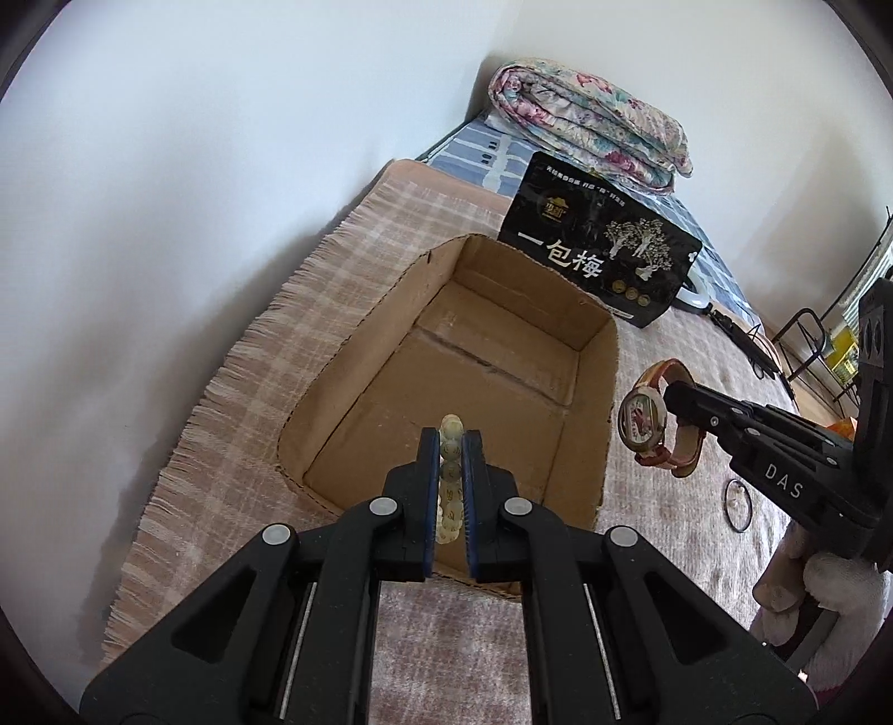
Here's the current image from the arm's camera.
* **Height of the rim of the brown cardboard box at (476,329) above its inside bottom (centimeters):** 5.5
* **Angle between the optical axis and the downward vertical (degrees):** 38
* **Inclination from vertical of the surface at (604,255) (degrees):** 13
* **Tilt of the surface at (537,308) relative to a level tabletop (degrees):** 80
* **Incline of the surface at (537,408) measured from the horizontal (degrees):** 3
